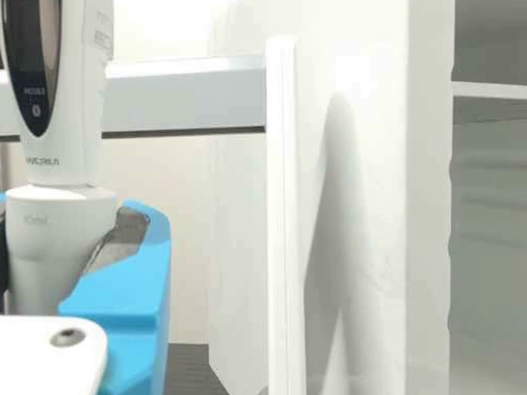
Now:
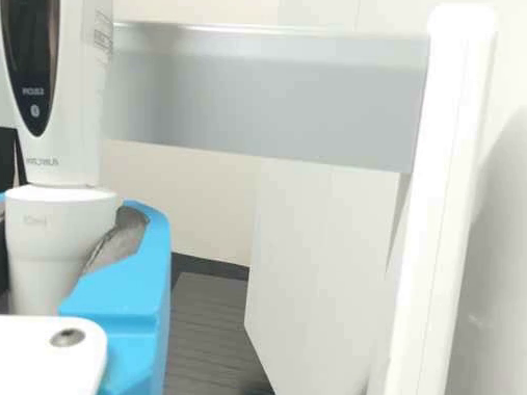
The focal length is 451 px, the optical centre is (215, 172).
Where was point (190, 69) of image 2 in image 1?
[131, 82]
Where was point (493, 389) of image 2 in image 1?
[355, 275]
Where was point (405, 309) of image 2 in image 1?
[272, 201]
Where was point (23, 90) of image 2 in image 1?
on the gripper
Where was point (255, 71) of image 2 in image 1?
[170, 78]
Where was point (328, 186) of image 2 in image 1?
[253, 195]
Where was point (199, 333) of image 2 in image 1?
[173, 383]
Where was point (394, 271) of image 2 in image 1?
[266, 186]
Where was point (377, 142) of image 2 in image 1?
[244, 109]
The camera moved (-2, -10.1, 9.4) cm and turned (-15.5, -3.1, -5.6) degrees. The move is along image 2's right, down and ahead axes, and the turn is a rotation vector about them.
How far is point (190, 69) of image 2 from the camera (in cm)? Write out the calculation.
Match in image 1: (131, 82)
Lens distortion: small
With the camera's turn undone = (131, 82) rotated by (15.5, 3.1, 5.6) degrees = (165, -62)
Shift in y = -62 - 69 = -131 px
Pixels from centre = -62 - 172 = -234 px
Depth = (focal length * move down - pixels from centre * move ahead) / shift = (451 * (-10.1) - (-234) * 9.4) / (-131) = (-4555.1 - (-2199.6)) / (-131) = -2355.5 / (-131) = 18.0 cm
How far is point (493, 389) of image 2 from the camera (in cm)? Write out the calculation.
Match in image 1: (355, 275)
Lens distortion: small
With the camera's turn undone = (355, 275) rotated by (15.5, 3.1, 5.6) degrees = (373, 166)
Shift in y = 166 - 389 = -223 px
Pixels from centre = 166 - 172 = -6 px
Depth = (focal length * move down - pixels from centre * move ahead) / shift = (451 * (-10.1) - (-6) * 9.4) / (-223) = (-4555.1 - (-56.4)) / (-223) = -4498.7 / (-223) = 20.2 cm
